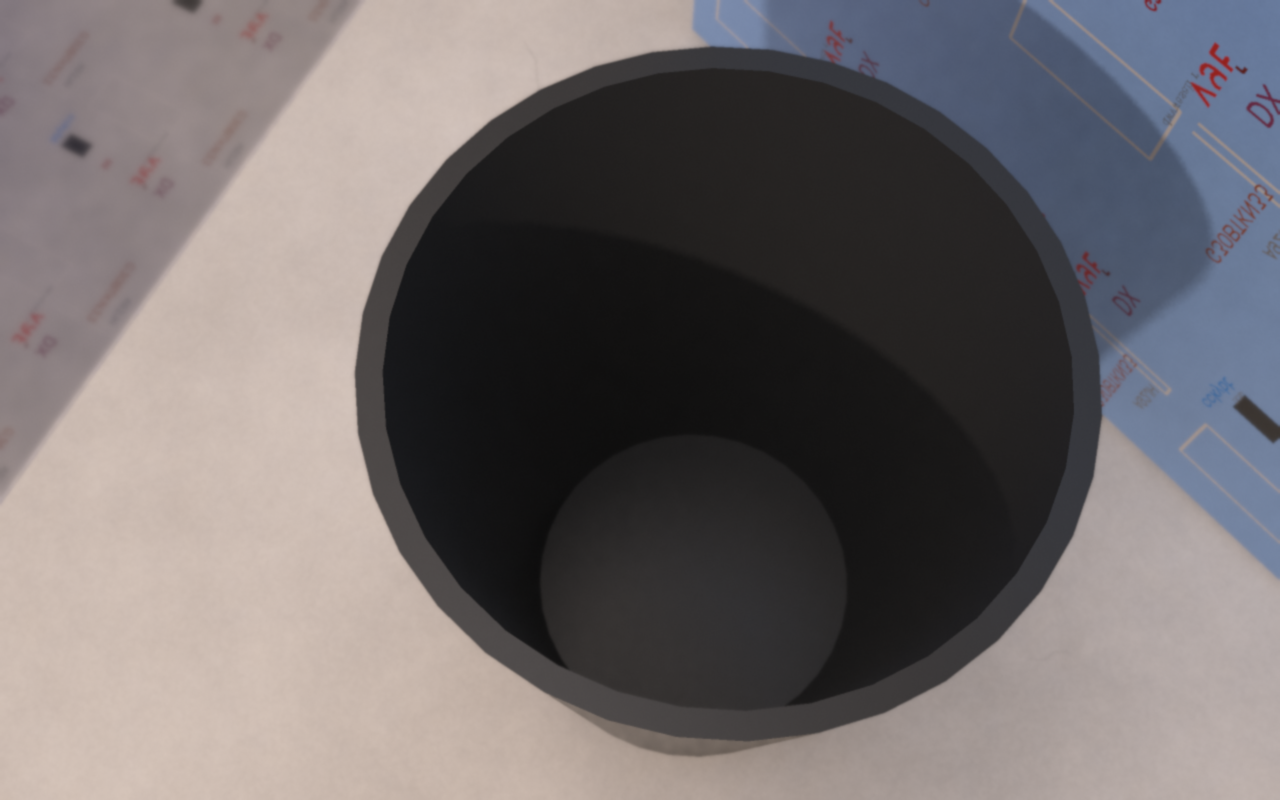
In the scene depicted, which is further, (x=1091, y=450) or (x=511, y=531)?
(x=511, y=531)

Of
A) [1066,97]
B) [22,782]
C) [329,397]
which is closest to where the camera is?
[1066,97]

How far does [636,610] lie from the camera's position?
0.827 feet

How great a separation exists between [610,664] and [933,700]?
0.05 m

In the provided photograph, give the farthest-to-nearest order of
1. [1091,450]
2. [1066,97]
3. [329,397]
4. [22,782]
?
[329,397]
[22,782]
[1066,97]
[1091,450]

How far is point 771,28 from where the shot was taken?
0.27 m

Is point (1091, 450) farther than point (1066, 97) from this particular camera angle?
No

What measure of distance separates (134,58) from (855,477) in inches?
49.80

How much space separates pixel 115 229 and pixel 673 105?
1214mm

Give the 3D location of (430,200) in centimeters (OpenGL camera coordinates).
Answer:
(-2.4, 2.2, -17.4)

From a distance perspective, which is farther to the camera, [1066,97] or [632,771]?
[632,771]

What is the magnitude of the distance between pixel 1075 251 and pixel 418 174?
11.9 cm

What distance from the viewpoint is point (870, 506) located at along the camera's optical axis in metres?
0.24

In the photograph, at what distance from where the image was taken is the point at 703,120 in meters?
0.19

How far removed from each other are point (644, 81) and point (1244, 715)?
5.87 inches

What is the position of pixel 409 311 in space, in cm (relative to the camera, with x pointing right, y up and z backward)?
(-2.6, 1.0, -17.5)

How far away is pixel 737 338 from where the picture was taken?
234mm

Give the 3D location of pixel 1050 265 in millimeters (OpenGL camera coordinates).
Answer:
(45, 15, -172)

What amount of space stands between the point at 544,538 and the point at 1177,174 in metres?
0.11

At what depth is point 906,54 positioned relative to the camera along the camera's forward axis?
0.24 meters

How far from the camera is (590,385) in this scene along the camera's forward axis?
0.24m

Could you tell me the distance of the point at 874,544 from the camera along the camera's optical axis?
0.24 m

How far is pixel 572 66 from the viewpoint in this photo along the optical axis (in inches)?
11.56
